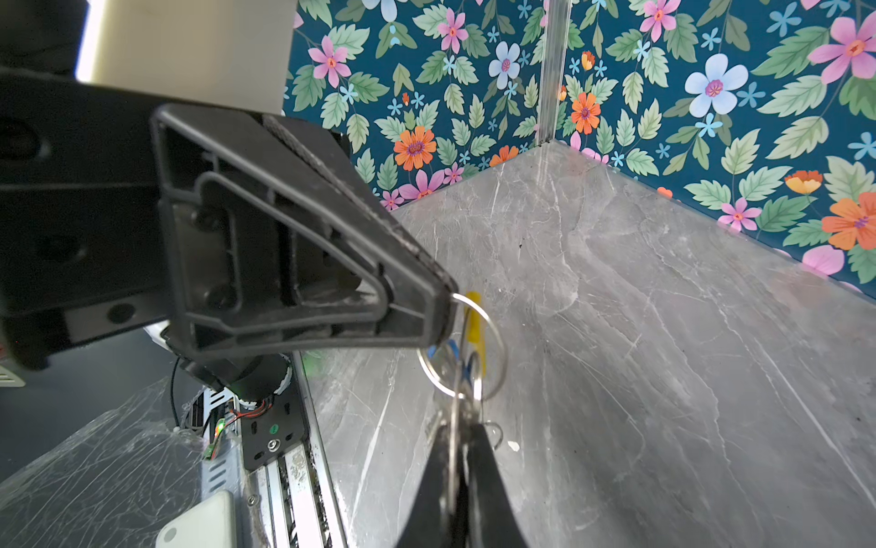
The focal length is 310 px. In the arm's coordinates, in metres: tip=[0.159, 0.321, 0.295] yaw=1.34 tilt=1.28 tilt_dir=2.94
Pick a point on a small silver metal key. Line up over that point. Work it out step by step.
Small silver metal key: pixel (454, 423)
Going straight down, the gripper lands: below the picture
Gap right in the picture ≈ 0.001 m
Gap up in the picture ≈ 0.000 m
Picture right, in the arm's axes = (cos(yaw), sin(yaw)) = (cos(1.34), sin(1.34)) = (0.229, 0.973)
Picture up, in the arm's axes = (-sin(yaw), cos(yaw)) = (-0.973, 0.229)
Move = gap right × picture right + gap up × picture up = 0.001 × (0.229, 0.973) + 0.000 × (-0.973, 0.229) = (0.000, 0.001) m
New position = tip + move = (0.159, 0.321) + (0.000, 0.001) = (0.159, 0.322) m
Distance to move = √(0.000² + 0.001²) = 0.001 m
Lined up before the move (within 0.02 m)? 0.001 < 0.02, so yes
